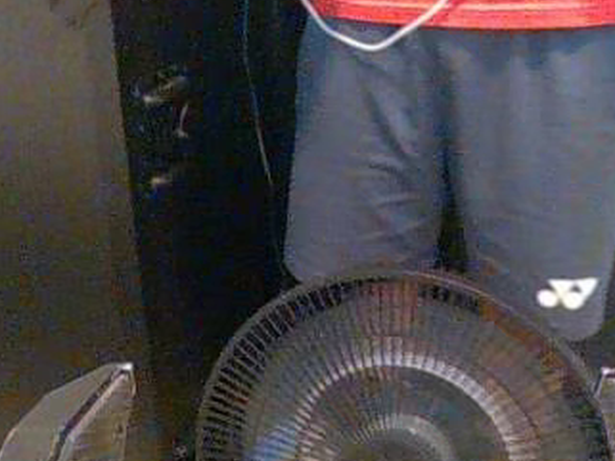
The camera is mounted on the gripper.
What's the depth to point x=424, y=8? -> 27.5 inches
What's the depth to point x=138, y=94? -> 26.4 inches
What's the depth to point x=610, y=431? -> 4.4 inches
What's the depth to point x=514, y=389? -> 22.7 inches
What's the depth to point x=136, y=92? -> 26.3 inches
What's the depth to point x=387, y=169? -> 31.3 inches
